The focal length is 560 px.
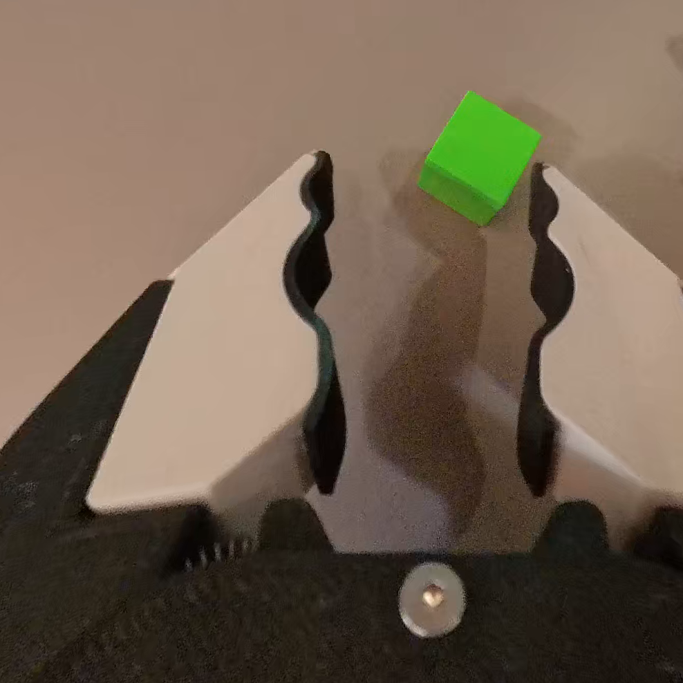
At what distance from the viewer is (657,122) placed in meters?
0.17

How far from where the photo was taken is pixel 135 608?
6.0 centimetres

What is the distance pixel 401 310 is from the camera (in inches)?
6.55

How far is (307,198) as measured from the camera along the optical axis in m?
0.12

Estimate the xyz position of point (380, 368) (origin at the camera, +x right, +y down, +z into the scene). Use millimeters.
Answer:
(13, 6, 166)

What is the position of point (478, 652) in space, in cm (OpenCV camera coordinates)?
(1.2, 2.5, 5.2)

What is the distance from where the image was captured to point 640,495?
0.06m

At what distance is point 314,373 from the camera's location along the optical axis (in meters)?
0.08

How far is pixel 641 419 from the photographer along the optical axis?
0.07m

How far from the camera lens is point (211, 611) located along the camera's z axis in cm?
5.9

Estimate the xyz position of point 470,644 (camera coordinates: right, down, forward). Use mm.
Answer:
(12, 25, 53)

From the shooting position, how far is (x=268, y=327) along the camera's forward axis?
0.291ft
